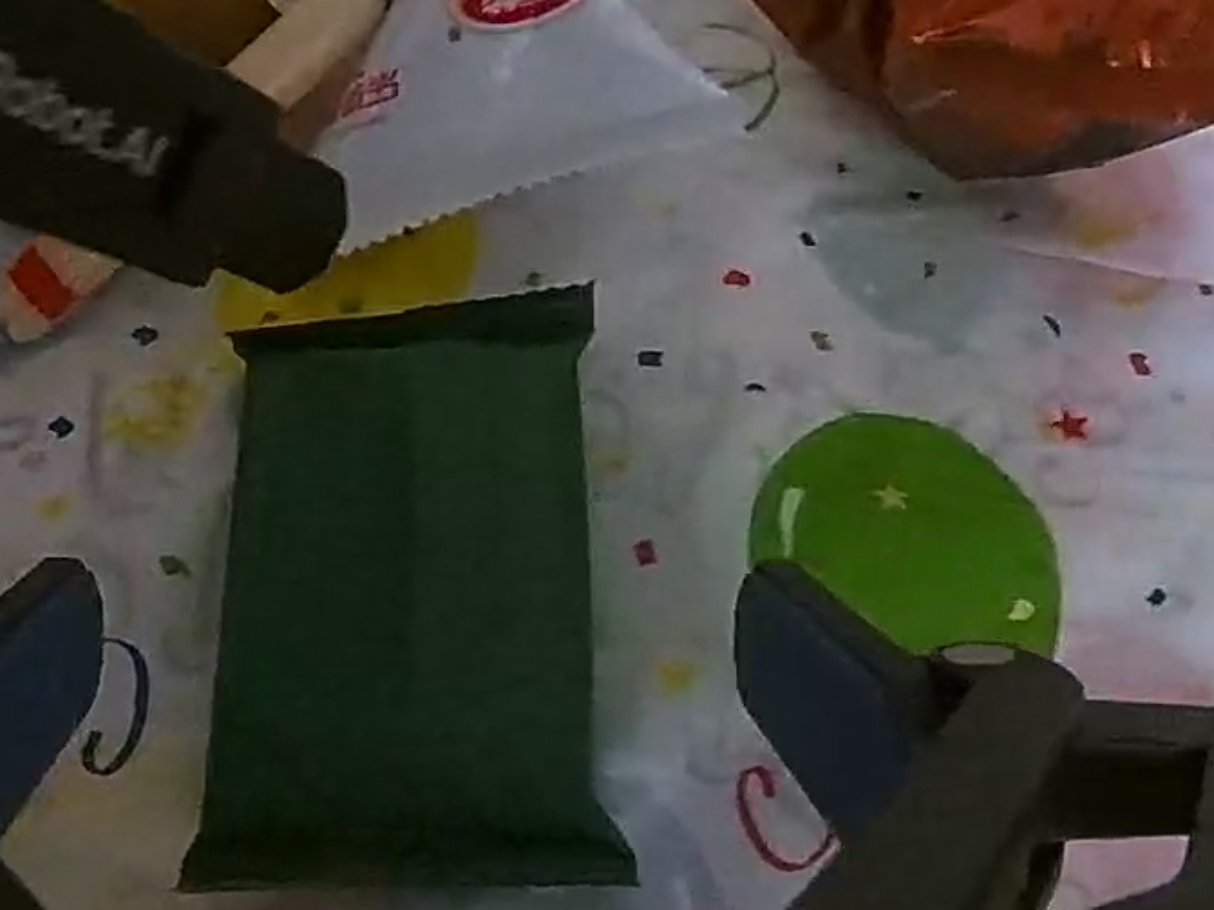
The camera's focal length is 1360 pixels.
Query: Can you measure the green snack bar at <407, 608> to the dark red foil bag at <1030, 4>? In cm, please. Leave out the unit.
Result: 12.0
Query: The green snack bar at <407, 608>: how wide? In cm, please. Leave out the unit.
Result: 4.6
